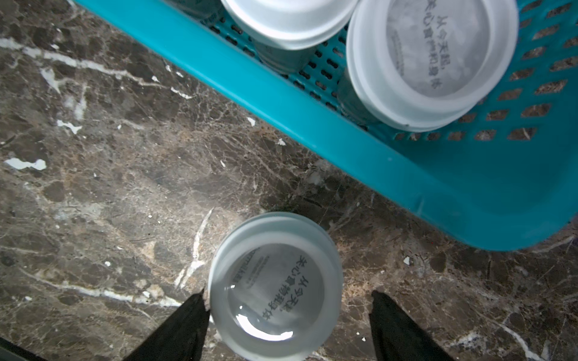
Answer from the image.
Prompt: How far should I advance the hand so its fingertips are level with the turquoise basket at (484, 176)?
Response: around 1.7cm

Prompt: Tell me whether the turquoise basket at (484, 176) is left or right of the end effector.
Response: right

